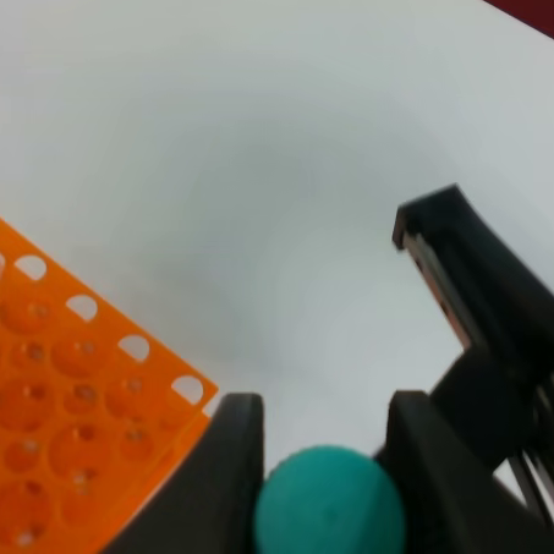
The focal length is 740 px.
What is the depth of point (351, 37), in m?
0.587
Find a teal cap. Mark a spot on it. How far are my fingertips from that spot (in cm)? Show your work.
Where the fingertips would meet: at (325, 444), depth: about 12.4 cm
Teal cap: at (328, 511), depth: about 10.1 cm
Ahead = object depth - fingertip depth = 10.1 - 12.4 = -2.3 cm
Right of the fingertips: about 0.0 cm
Down from the fingertips: about 0.4 cm
Total distance = sqrt(ahead^2 + right^2 + down^2) = sqrt((-2.3)^2 + 0.0^2 + 0.4^2) = 2.3 cm
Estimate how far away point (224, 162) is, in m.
0.495
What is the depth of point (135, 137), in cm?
49.1
